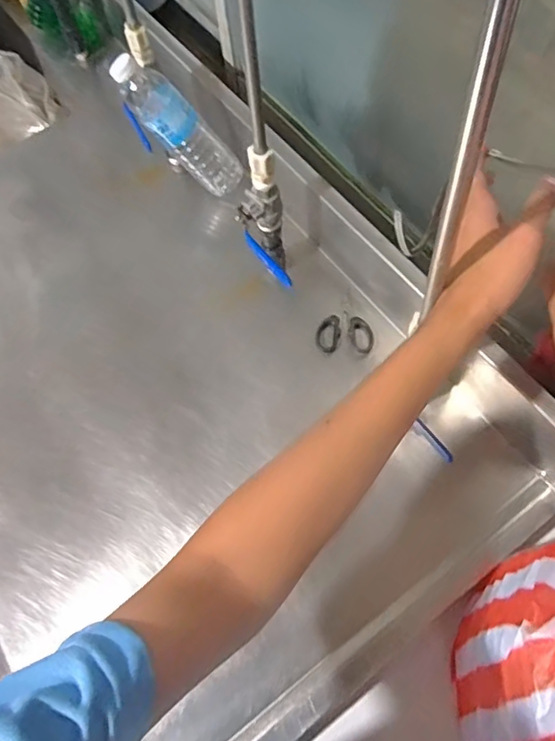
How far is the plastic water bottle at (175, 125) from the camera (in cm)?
72.1
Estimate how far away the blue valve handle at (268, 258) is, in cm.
60.4
